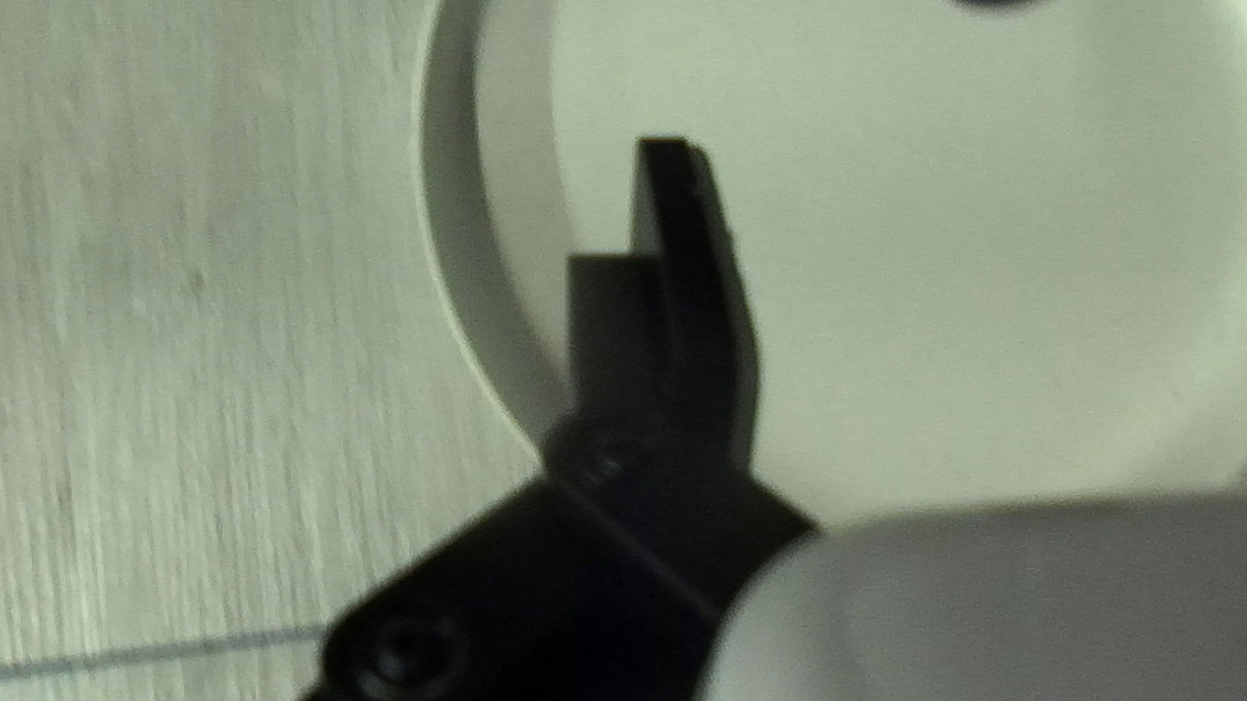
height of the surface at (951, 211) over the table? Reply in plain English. Its height is 0 mm.
